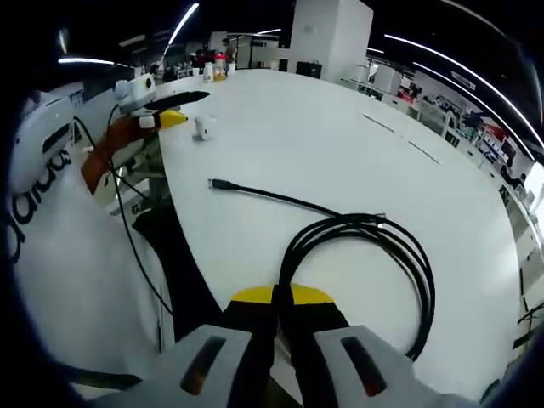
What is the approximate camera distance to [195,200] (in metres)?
0.18

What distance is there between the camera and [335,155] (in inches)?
10.67

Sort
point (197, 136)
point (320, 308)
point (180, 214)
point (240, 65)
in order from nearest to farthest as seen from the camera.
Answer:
1. point (320, 308)
2. point (180, 214)
3. point (197, 136)
4. point (240, 65)

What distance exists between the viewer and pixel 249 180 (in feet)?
0.69

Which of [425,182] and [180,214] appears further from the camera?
[425,182]

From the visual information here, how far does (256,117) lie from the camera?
1.186 feet

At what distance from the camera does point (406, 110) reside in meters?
1.65

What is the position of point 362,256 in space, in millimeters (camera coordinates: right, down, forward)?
(75, 46, 151)

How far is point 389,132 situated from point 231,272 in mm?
534

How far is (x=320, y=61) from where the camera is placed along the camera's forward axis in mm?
2252

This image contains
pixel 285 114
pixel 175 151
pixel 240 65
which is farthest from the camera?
pixel 240 65

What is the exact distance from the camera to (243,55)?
211.26 inches

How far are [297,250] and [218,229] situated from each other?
0.07m

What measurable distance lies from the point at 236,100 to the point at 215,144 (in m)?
0.31

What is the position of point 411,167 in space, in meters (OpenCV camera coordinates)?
(0.264, -0.080, 0.289)

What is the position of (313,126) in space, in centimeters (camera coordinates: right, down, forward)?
(6.7, -17.3, 35.3)

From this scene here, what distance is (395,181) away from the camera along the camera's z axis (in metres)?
0.24

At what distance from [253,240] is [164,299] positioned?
27.3cm

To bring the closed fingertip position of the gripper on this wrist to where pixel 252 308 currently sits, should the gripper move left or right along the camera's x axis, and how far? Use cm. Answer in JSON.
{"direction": "left", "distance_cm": 2.6}

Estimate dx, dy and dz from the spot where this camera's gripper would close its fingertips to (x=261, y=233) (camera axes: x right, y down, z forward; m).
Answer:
(-0.030, -0.032, 0.033)

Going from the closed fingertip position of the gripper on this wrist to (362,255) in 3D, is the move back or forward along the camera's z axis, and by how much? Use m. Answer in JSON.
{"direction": "forward", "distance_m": 0.024}

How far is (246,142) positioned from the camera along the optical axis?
10.85 inches

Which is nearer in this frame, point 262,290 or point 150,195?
point 262,290

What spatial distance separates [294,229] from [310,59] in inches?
136.42

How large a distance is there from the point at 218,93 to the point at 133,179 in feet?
3.71

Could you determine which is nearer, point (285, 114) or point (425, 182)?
point (425, 182)

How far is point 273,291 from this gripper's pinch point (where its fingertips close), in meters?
0.03
